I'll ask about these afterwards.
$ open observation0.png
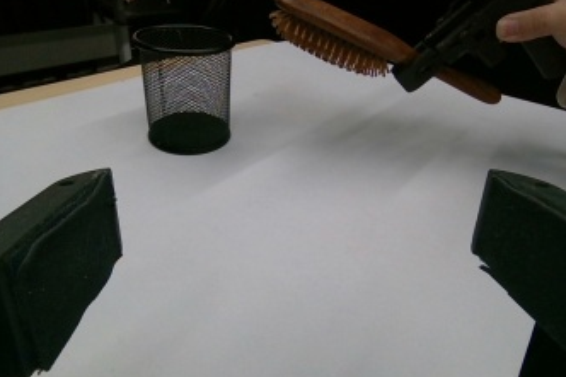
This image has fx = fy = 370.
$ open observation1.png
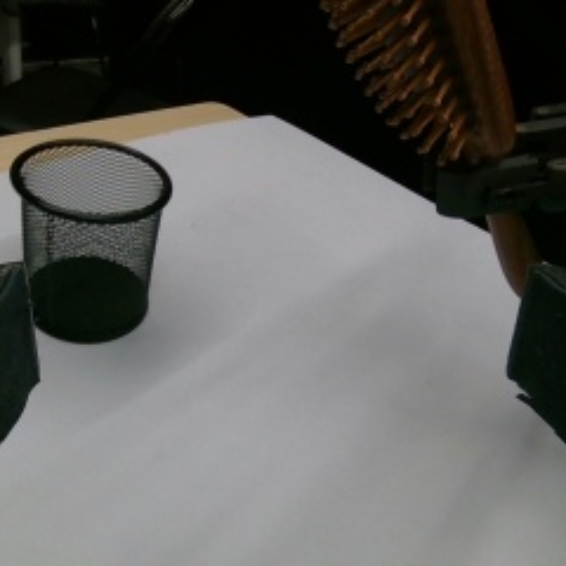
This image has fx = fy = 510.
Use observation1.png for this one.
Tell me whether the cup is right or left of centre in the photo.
Left.
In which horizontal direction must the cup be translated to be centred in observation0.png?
Right.
